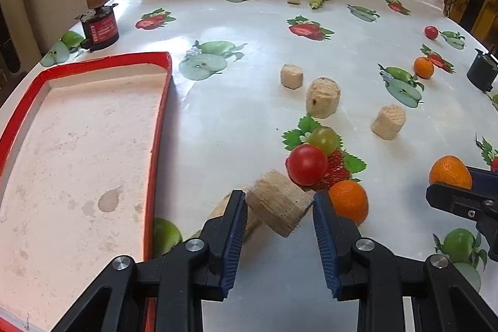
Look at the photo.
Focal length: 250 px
Between the beige corn-cob chunk near (279, 202) and the orange near (347, 195), the one lying at greater depth is the orange.
From the red-rimmed tray near (68, 96) to the beige corn-cob chunk near (279, 202) it is 0.299 m.
To grasp the beige corn-cob chunk near (279, 202), the gripper must open about 0.027 m.
The depth at the red-rimmed tray is 0.229 m.
